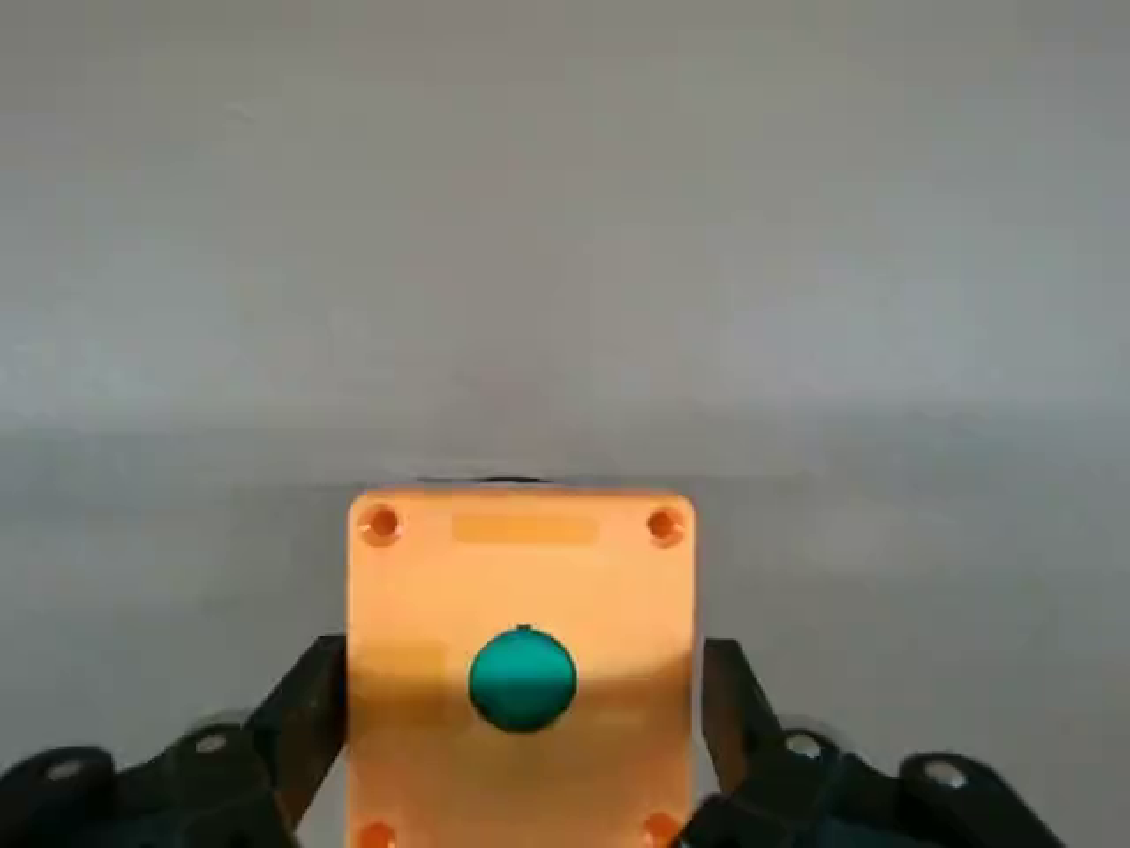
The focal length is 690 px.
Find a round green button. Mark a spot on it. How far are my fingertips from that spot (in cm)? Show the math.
Where the fingertips would meet: pixel (531, 656), depth ≈ 15.6 cm
Round green button: pixel (523, 672), depth ≈ 13.8 cm
Ahead = object depth - fingertip depth = 13.8 - 15.6 = -1.8 cm
Right of the fingertips ≈ -0.1 cm
Down from the fingertips ≈ -0.3 cm
Distance = √(ahead² + right² + down²) = √((-1.8)² + (-0.1)² + (-0.3)²) = 1.8 cm
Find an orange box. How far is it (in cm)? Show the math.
Position in the image: (567, 578)
Edge pixels: (348, 666), (691, 666)
Size in pixels = 691 - 348 = 343 px
Physical size ≈ 6.9 cm
Distance = focal length · physical size / size in pixels = 690 · 6.9 / 343 = 13.9 cm
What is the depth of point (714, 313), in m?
0.214
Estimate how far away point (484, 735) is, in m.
0.137
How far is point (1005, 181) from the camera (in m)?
0.219
